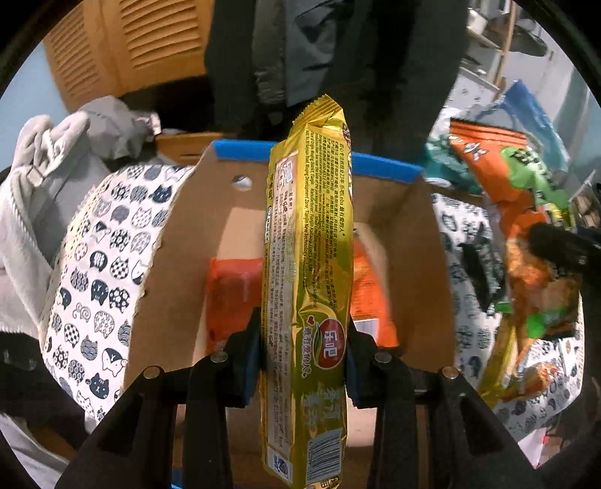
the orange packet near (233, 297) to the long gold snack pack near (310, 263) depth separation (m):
0.138
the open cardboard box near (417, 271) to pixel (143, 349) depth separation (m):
0.073
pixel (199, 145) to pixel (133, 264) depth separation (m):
0.378
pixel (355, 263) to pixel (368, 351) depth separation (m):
0.112
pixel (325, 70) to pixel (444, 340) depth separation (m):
0.242
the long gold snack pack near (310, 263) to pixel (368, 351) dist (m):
0.042
